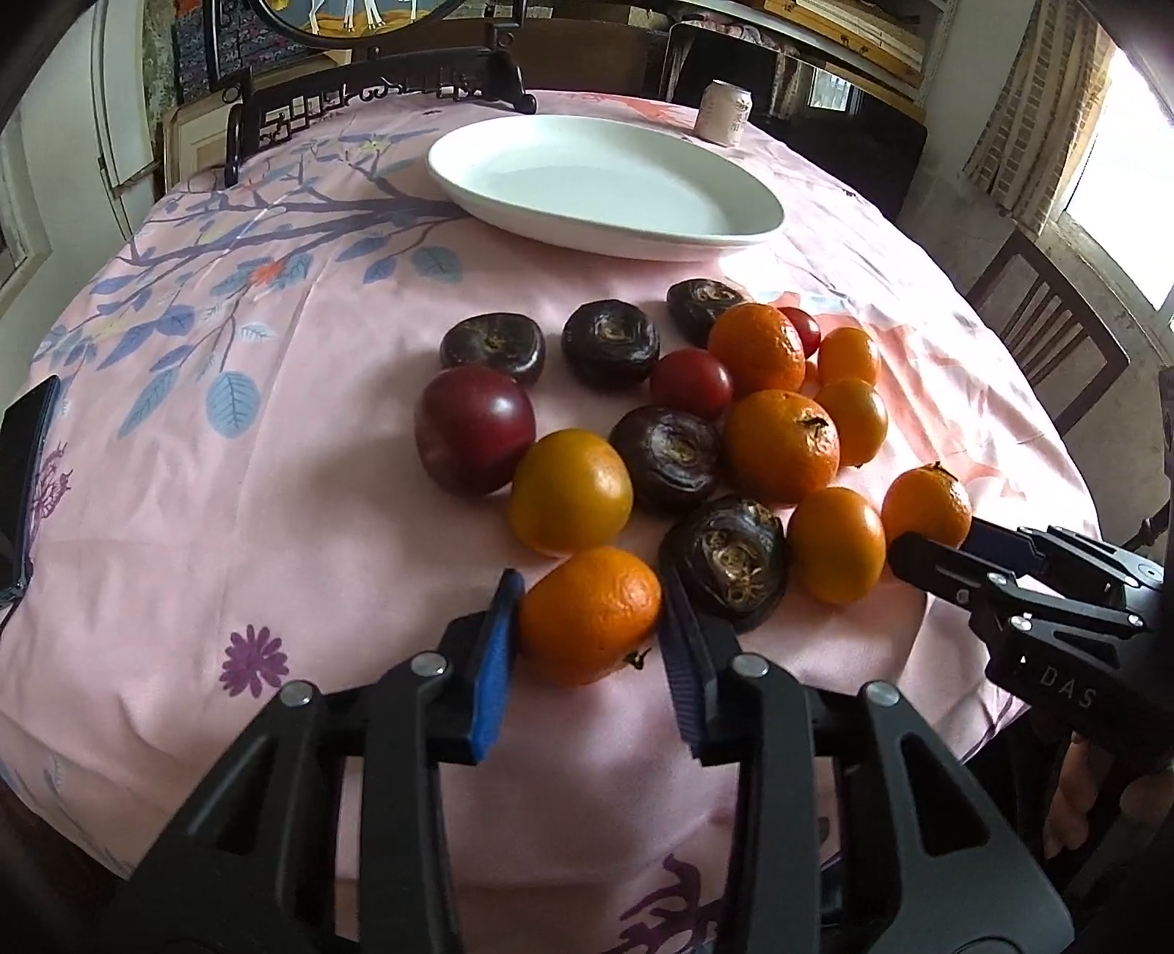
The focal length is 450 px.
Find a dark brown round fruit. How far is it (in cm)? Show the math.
Location: (609, 339)
Edge pixels: (561, 344), (659, 344)
Apparent size = 659 − 561 = 98 px
True size ≈ 3.9 cm
Depth = focal length × true size / apparent size = 450 × 3.9 / 98 = 17.9 cm
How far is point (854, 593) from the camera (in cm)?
12.2
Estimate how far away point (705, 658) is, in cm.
8.1
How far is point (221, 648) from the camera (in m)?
0.099
